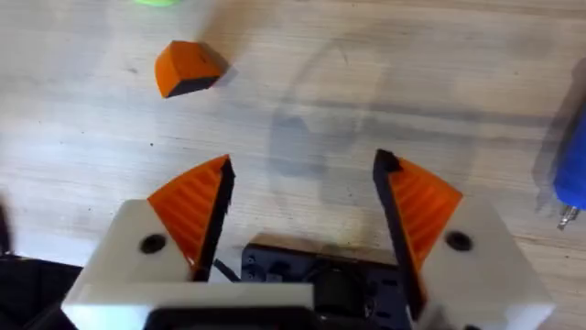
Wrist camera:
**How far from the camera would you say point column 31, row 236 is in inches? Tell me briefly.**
The depth is 15.6 inches.

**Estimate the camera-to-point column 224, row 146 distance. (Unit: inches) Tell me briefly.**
Close to 13.5 inches.

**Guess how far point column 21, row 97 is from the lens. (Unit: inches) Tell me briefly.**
14.1 inches from the camera.

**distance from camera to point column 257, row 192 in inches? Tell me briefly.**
I'd say 13.7 inches.

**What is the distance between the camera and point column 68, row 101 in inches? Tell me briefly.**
13.9 inches, roughly.

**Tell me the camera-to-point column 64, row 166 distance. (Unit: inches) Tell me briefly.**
Roughly 14.6 inches from the viewpoint.

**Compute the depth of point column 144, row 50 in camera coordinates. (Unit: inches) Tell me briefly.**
Depth: 13.0 inches.

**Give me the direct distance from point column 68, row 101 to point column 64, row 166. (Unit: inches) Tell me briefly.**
Around 2.9 inches, point to point.

